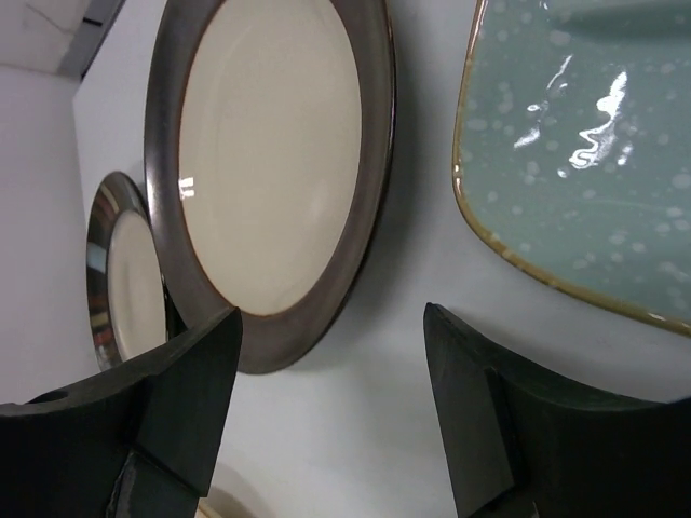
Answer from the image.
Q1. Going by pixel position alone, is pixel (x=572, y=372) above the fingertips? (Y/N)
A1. N

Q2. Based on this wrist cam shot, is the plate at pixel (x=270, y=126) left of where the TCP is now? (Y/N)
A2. Y

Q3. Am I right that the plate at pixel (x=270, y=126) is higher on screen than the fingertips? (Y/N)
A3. Y

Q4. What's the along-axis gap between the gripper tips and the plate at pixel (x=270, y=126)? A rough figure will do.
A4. approximately 12 cm

